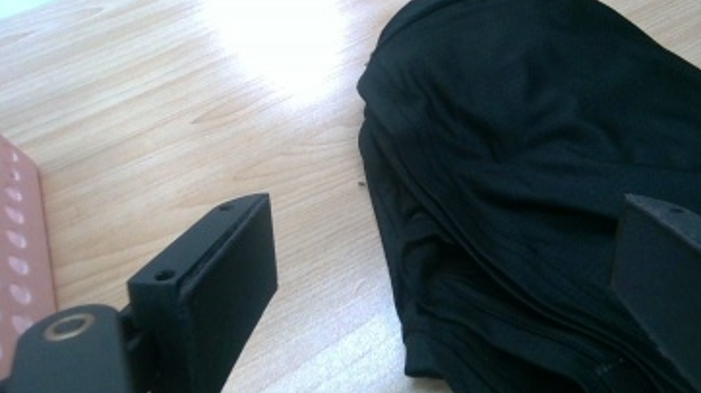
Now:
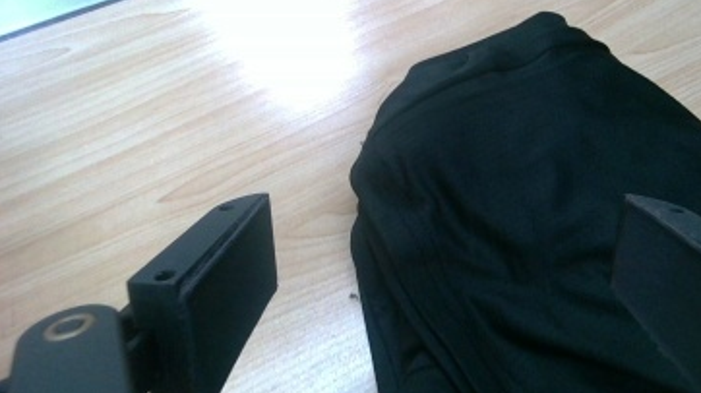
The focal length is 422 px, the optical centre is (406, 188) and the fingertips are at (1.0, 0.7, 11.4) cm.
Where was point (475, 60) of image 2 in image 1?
out of view
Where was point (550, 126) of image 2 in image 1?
[523, 38]
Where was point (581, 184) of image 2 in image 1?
[549, 82]
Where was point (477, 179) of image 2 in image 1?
[462, 79]
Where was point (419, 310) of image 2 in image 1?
[416, 180]
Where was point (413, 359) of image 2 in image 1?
[411, 217]
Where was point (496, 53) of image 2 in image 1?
out of view
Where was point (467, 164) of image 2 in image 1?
[454, 68]
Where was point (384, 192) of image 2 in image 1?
[385, 93]
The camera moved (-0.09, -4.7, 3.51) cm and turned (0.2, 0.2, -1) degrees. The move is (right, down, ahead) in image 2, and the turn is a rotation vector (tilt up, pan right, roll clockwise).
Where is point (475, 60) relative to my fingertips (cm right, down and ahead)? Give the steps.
Match in image 1: out of view, so can't triangulate
Depth by eye ~ 18.6 cm
Right of the camera = (x - centre x) * depth / focal length = (475 - 406) * 18.6 / 422 = 3.0 cm
Down from the camera = (y - centre y) * depth / focal length = (60 - 188) * 18.6 / 422 = -5.6 cm
Offset = (right, down, depth) - fingertips = (3.0, -5.6, 18.6) - (1.0, 0.7, 11.4) = (2.0, -6.3, 7.2) cm
Would the fingertips close on that exact spot? no
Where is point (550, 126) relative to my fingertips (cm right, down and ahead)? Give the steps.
Match in image 1: (523, 38)
Lens distortion: small
Corrected for the turn = (523, 38) rotated by (-0.2, -0.2, 1) degrees = (524, 42)
Shift in y = 42 - 126 = -84 px
Pixels from centre = 42 - 188 = -146 px
Depth = (focal length * move down - pixels from centre * move ahead) / shift = (422 * (-4.7) - (-146) * 3.51) / (-84) = (-1983.4 - (-512.46)) / (-84) = -1470.94 / (-84) = 17.5 cm
Right of the camera = (x - centre x) * depth / focal length = (550 - 406) * 17.5 / 422 = 6.0 cm
Down from the camera = (y - centre y) * depth / focal length = (126 - 188) * 17.5 / 422 = -2.6 cm
Offset = (right, down, depth) - fingertips = (6.0, -2.6, 17.5) - (1.0, 0.7, 11.4) = (5.0, -3.3, 6.1) cm
Would the fingertips close on that exact spot? no
